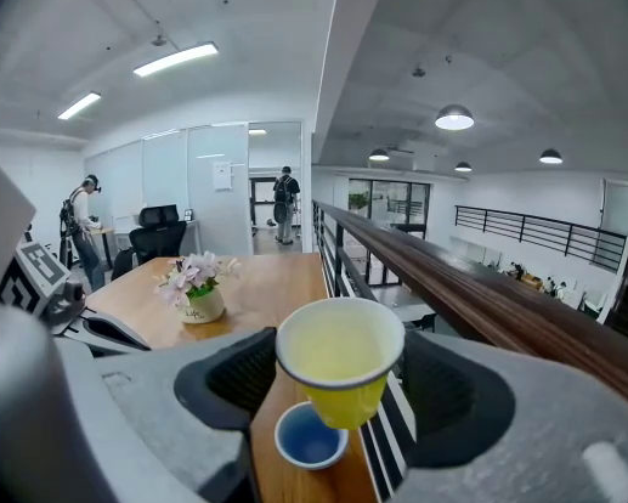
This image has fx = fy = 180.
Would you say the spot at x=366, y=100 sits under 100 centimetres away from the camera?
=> Nope.
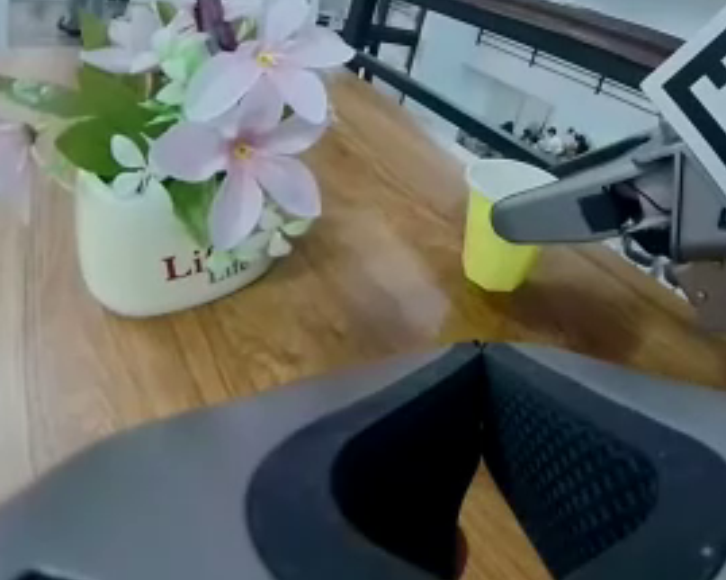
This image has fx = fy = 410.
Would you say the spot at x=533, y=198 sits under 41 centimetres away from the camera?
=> Yep.
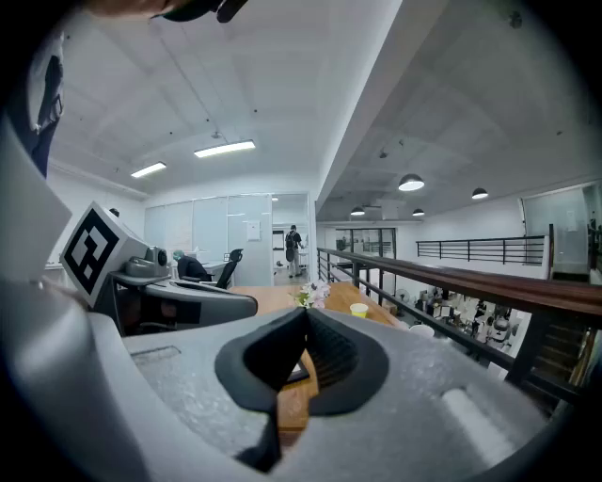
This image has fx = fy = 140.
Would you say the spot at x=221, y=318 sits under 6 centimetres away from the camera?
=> Nope.
